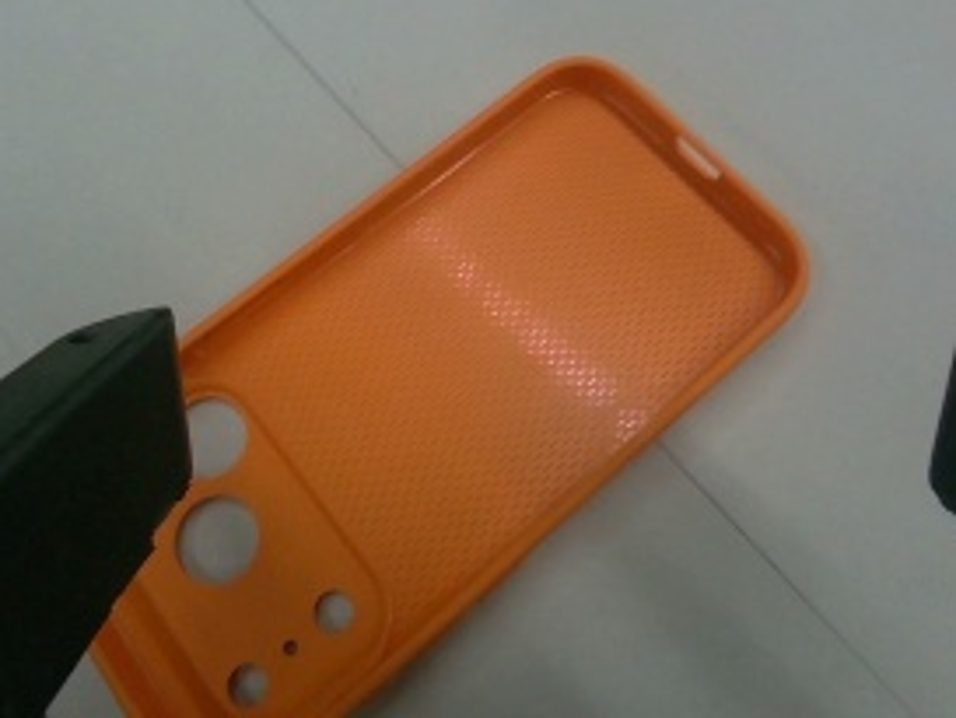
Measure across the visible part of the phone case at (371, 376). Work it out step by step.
True size: about 7.6 cm
Opposite edges: (274, 271), (530, 549)
Apparent size = sqrt((530 - 274)^2 + (549 - 271)^2) = 378 px
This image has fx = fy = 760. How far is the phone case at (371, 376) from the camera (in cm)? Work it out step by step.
Depth = focal length * true size / apparent size = 760 * 7.6 / 378 = 15.3 cm
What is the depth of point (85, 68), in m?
0.189
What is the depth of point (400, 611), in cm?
14.3
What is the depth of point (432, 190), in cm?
16.8
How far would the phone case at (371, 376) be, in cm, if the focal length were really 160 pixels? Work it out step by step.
Depth = focal length * true size / apparent size = 160 * 7.6 / 378 = 3.2 cm
